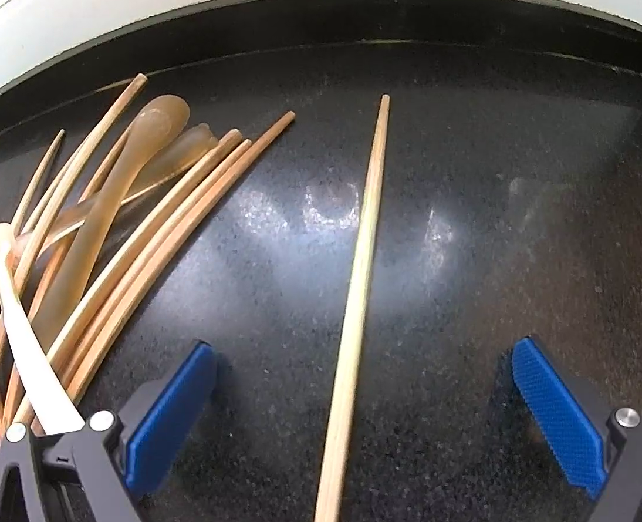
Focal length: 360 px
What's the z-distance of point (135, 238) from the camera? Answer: ~14.9 cm
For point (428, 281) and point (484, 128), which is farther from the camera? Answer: point (484, 128)
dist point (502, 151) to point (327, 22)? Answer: ~14.5 cm
